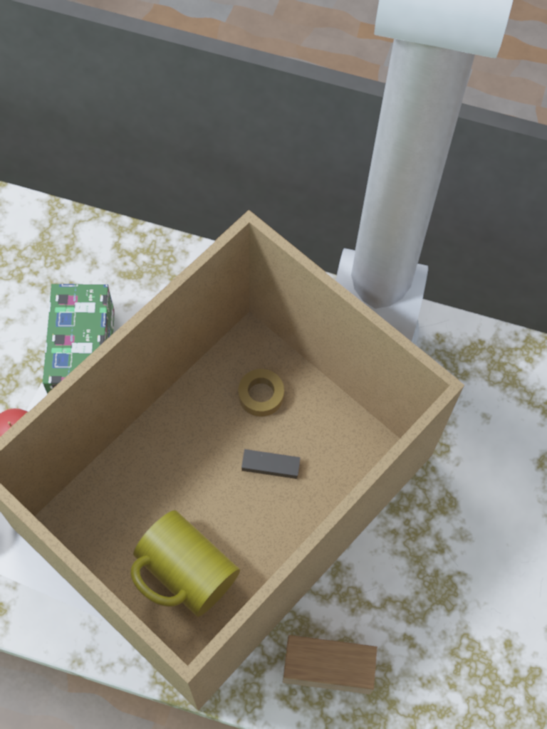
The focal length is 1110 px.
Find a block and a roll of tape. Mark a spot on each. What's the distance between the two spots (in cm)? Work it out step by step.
Block: pixel (271, 463), depth ≈ 130.2 cm
Roll of tape: pixel (265, 379), depth ≈ 134.5 cm
Offset in the image plane ≈ 9.8 cm
Depth offset = 134.5 − 130.2 = 4.3 cm
Distance = √(offset in the image plane² + depth offset²) = √(9.8² + 4.3²) = 10.7 cm
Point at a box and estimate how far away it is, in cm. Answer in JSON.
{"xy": [75, 327], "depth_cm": 130.7}
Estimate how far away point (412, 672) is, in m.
1.226
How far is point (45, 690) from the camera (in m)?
2.077
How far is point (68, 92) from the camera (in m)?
1.437
